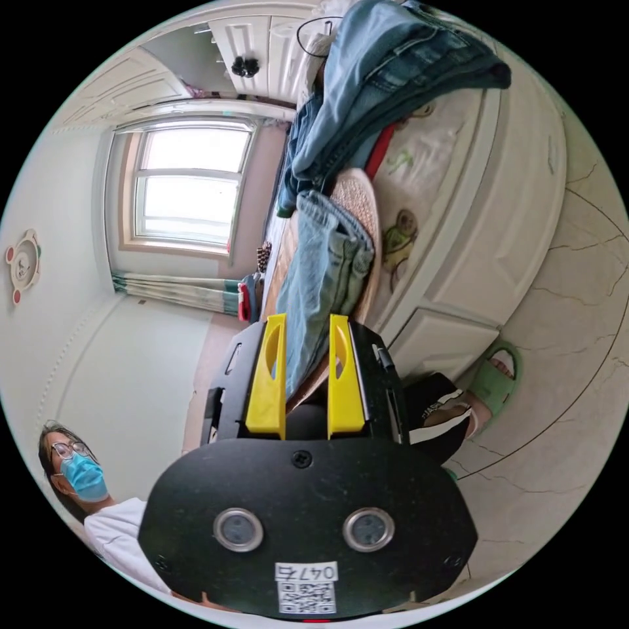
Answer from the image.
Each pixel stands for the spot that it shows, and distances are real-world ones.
- Determine the distance from pixel column 322, row 168 to pixel column 316, row 419.
- 46 cm
- hey which is further back, pixel column 215, row 271 or pixel column 322, row 168
- Pixel column 215, row 271
- I'm trying to figure out if pixel column 174, row 387 or pixel column 175, row 430 is closer to the camera. Which?
- Pixel column 175, row 430
- Give the depth of pixel column 316, row 419 relative to the camera.
- 26 cm
- How far away from the viewer does pixel column 440, row 322 sit?
- 32 cm
- What distance is pixel column 271, row 254 from the camera at?
- 150 cm
